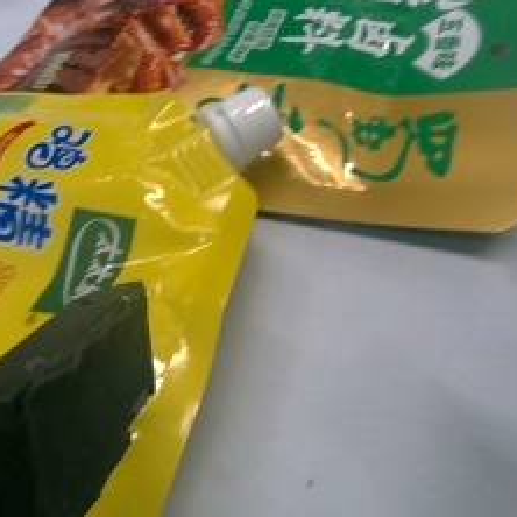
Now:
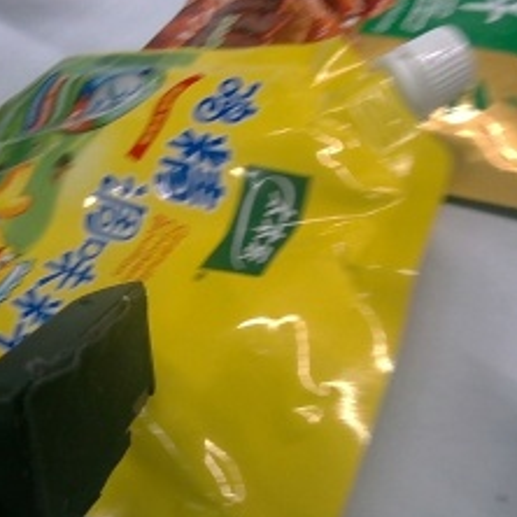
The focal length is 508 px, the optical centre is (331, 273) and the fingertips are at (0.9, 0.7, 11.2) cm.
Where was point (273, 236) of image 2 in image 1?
[101, 275]
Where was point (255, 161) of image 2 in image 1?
[82, 205]
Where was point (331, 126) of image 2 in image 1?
[156, 174]
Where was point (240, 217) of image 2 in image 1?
[69, 258]
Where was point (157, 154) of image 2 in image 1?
out of view
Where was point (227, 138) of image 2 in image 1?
[54, 183]
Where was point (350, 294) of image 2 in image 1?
[171, 326]
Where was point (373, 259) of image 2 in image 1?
[190, 293]
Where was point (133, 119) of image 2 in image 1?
out of view
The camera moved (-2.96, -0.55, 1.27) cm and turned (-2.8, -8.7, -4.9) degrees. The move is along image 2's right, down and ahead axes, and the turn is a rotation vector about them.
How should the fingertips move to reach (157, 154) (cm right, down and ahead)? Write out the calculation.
Match in image 1: out of view, so can't triangulate
Depth ≈ 15.1 cm
Right of the camera = (x - centre x) · depth / focal length = (157 - 331) · 15.1 / 508 = -5.2 cm
Down from the camera = (y - centre y) · depth / focal length = (154 - 273) · 15.1 / 508 = -3.5 cm
Offset = (right, down, depth) - fingertips = (-5.2, -3.5, 15.1) - (0.9, 0.7, 11.2) = (-6.1, -4.2, 3.9) cm
Is that point where the fingertips would close? no
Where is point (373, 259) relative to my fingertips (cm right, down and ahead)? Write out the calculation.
Match in image 1: (190, 293)
Lens distortion: small
Corrected for the turn = (190, 293) rotated by (2.8, 8.7, 4.9) degrees = (270, 259)
Shift in x = 270 - 373 = -103 px
Pixels from centre = 270 - 331 = -61 px
Depth = (focal length · move right - pixels from centre · move ahead) / shift = (508 · (-2.96) - (-61) · 1.27) / (-103) = (-1503.68 - (-77.47)) / (-103) = -1426.21 / (-103) = 13.8 cm
Right of the camera = (x - centre x) · depth / focal length = (373 - 331) · 13.8 / 508 = 1.1 cm
Down from the camera = (y - centre y) · depth / focal length = (259 - 273) · 13.8 / 508 = -0.4 cm
Offset = (right, down, depth) - fingertips = (1.1, -0.4, 13.8) - (0.9, 0.7, 11.2) = (0.2, -1.1, 2.6) cm
Is that point where the fingertips would close? no
